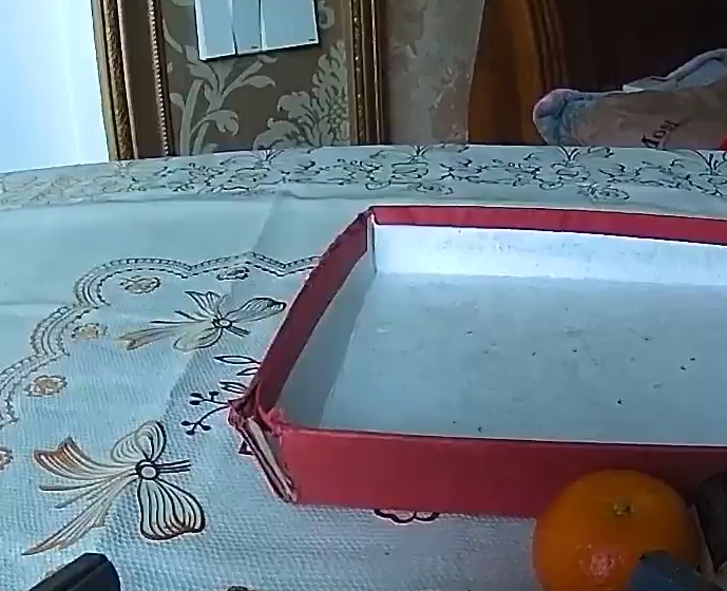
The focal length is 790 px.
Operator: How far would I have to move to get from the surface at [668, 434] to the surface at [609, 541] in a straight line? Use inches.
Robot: 3.9
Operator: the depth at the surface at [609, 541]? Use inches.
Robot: 7.0
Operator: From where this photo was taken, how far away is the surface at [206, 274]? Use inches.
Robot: 16.3
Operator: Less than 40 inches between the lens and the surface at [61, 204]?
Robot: Yes
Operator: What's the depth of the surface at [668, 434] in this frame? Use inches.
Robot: 10.3
